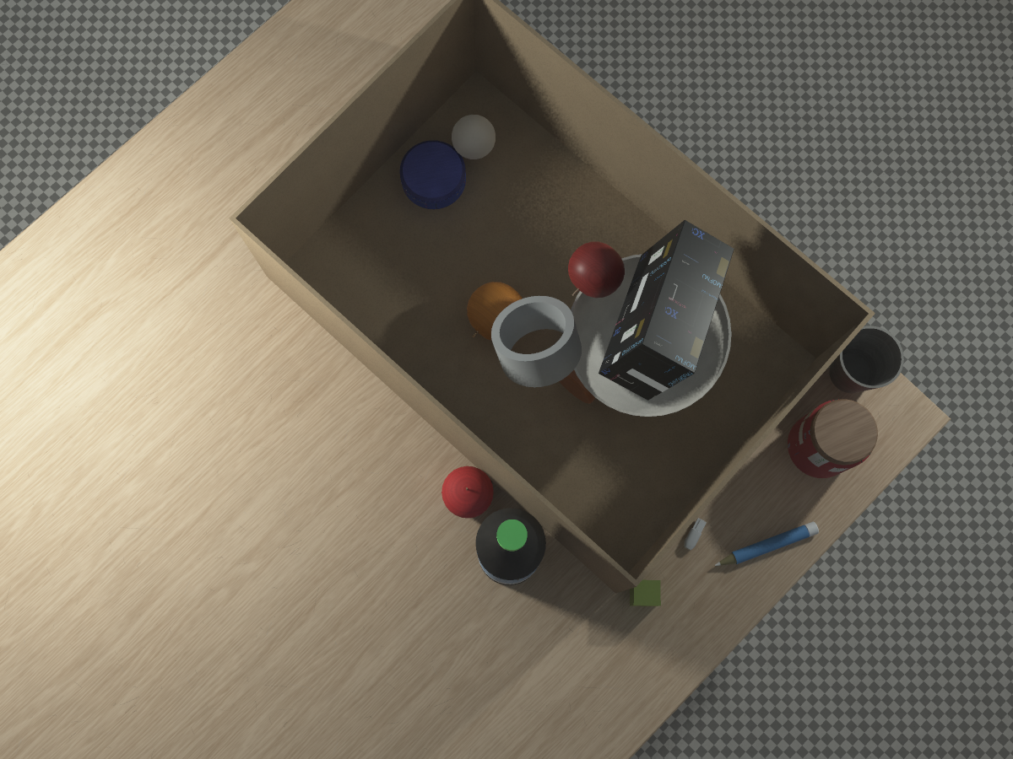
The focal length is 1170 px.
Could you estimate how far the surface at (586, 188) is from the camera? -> Maybe 1.55 metres.
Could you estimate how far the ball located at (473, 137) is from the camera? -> Maybe 1.48 metres.
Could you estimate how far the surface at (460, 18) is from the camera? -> Maybe 1.41 metres.
